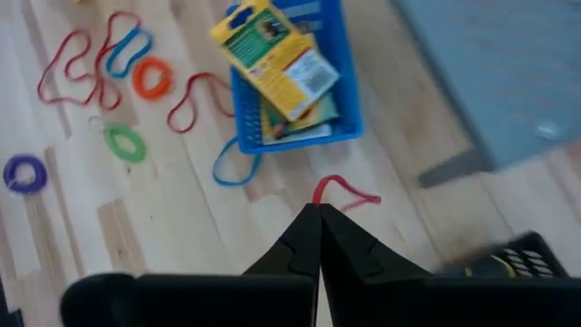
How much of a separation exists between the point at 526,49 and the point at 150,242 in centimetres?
36.7

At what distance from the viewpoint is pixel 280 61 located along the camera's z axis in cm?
28.4

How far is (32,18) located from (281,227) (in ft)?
1.456

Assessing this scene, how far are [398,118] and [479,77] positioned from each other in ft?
0.511

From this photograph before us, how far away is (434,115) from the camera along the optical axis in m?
0.308

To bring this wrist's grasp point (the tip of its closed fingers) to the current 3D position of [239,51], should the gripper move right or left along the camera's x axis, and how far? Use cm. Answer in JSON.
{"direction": "left", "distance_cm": 5.9}

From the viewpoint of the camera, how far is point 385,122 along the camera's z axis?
314 mm

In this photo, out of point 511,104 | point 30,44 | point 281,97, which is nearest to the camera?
point 511,104

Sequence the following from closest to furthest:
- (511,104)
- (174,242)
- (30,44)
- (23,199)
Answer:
(511,104) < (174,242) < (23,199) < (30,44)

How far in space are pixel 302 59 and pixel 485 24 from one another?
0.162 metres

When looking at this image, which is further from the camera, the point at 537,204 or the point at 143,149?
the point at 143,149

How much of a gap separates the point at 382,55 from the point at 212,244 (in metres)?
0.280

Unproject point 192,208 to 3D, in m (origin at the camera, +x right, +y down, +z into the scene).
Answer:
(-0.110, 0.049, 0.331)

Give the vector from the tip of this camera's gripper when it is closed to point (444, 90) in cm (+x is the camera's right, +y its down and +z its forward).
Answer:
(7.7, -6.1, 5.8)

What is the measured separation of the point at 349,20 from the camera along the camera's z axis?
33.6cm

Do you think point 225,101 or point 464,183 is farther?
point 225,101

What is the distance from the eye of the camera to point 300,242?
0.073 metres

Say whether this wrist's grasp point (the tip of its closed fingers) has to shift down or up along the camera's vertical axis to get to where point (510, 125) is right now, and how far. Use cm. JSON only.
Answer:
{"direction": "up", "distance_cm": 3.9}

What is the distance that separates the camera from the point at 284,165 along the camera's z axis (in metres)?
0.323

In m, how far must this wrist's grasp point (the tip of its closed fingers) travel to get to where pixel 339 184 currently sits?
0.207

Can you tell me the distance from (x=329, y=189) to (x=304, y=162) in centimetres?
3.9

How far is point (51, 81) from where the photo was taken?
0.382 m

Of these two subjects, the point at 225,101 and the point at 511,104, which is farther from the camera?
the point at 225,101

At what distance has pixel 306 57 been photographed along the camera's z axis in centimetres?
29.0

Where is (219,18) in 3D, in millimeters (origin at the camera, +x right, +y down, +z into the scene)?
(-88, -179, 360)

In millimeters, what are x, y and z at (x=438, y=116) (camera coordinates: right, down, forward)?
(155, -50, 307)

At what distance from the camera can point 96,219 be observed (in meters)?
0.346
